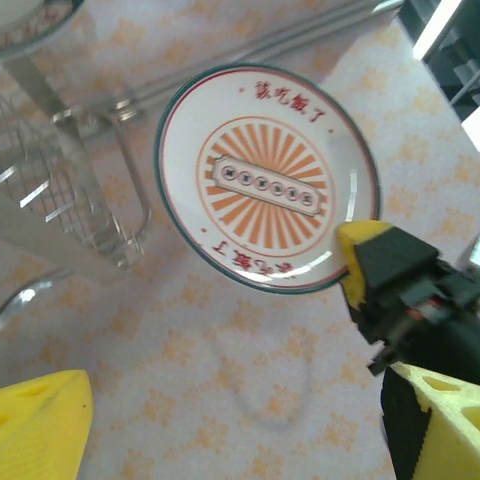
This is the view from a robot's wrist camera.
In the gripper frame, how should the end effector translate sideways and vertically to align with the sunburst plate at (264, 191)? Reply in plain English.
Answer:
Move 0.7 inches right and 0.9 inches down.
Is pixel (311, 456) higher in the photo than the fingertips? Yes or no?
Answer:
No.
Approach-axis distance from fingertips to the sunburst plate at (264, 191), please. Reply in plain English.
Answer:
8.3 inches along the approach axis.
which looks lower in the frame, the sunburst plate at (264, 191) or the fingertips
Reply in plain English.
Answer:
The fingertips are lower in the frame.
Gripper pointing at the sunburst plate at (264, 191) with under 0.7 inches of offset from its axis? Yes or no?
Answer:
No
